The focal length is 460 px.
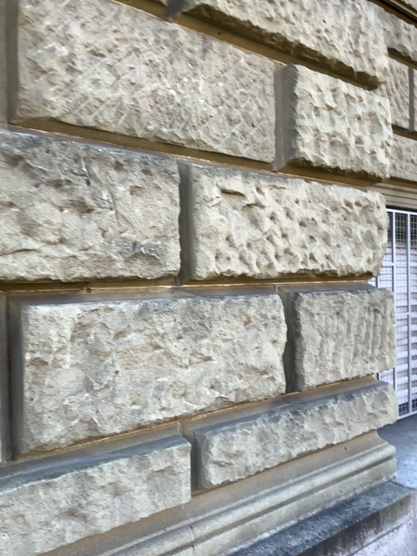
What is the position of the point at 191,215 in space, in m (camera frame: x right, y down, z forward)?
(-0.06, -0.21, 1.70)

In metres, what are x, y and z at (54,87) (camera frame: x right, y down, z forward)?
(-0.48, -0.58, 1.44)

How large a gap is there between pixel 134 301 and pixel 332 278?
3.74 ft

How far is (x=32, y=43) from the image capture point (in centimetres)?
140

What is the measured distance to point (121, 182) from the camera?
4.99 ft

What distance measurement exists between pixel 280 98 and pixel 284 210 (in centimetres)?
52

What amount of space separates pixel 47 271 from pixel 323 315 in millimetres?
1290

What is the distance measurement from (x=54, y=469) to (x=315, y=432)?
119 centimetres

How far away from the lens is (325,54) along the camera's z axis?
2.21 meters

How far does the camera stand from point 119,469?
1.47m

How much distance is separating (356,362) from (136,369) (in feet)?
4.05

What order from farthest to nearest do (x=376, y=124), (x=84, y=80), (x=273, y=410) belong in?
1. (x=376, y=124)
2. (x=273, y=410)
3. (x=84, y=80)

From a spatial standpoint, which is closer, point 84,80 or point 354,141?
point 84,80

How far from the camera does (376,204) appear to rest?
2422mm

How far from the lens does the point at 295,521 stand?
1.95 m

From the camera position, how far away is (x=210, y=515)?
1.74 meters

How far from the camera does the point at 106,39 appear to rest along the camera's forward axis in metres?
1.55

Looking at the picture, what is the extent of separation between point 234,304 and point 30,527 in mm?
983

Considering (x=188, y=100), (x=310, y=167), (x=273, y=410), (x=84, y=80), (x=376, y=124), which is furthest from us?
(x=376, y=124)

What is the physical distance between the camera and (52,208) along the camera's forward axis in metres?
1.36

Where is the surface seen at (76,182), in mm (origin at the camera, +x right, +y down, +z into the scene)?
(-404, -275, 1411)

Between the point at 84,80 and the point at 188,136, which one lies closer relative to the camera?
the point at 84,80

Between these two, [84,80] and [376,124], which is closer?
[84,80]
